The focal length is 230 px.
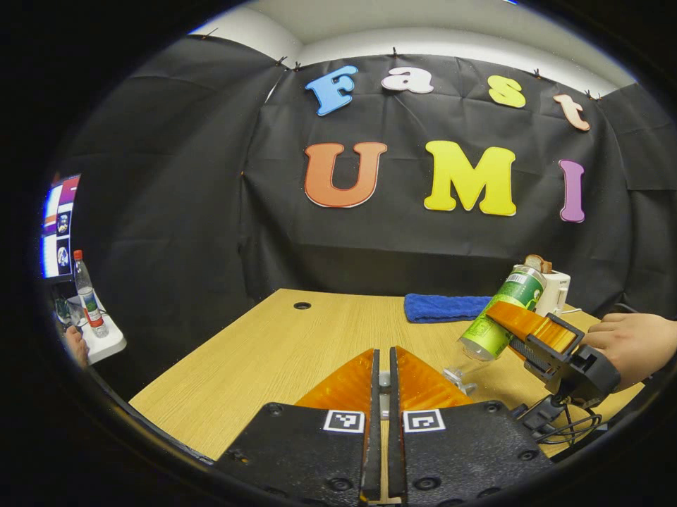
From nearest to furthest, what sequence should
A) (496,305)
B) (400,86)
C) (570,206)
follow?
(496,305), (570,206), (400,86)

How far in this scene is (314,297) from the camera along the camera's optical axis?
0.764 meters

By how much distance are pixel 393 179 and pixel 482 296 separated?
0.594m

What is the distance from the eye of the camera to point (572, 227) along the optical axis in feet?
1.733

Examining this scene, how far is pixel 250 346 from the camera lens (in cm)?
41.8

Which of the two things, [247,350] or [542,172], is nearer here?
[247,350]

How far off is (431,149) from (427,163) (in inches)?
2.58

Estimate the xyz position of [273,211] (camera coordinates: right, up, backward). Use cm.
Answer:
(-26.3, 18.7, -86.3)

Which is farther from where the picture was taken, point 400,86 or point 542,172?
point 400,86

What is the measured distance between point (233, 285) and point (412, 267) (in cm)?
71.7

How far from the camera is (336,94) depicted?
0.806 m

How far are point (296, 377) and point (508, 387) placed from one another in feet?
1.217

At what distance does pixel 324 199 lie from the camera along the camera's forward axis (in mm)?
821

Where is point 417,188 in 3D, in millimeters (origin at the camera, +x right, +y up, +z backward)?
(271, 267, -734)

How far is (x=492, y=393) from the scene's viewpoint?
0.235m

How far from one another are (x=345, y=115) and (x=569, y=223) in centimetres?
108.0

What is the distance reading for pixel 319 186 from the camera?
82.7 cm

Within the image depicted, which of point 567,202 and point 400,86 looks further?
point 400,86

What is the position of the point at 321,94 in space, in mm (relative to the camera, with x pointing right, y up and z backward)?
(-136, 864, -827)

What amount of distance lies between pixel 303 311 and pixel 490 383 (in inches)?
20.36

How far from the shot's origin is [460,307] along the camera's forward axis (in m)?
0.572

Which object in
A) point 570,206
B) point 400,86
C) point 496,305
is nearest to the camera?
point 496,305

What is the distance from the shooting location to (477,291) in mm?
698
